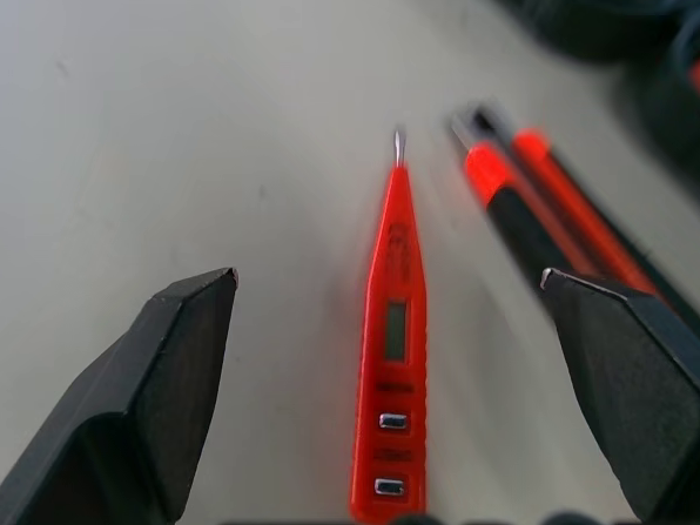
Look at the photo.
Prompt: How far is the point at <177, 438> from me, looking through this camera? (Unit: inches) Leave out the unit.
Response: 3

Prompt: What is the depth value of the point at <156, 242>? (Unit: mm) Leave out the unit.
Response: 127

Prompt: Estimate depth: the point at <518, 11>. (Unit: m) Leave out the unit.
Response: 0.18

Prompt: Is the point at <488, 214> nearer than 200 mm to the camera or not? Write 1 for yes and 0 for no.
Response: 1

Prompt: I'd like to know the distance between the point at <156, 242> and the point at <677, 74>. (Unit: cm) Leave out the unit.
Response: 17

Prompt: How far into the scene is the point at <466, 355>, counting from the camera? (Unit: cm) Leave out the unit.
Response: 12

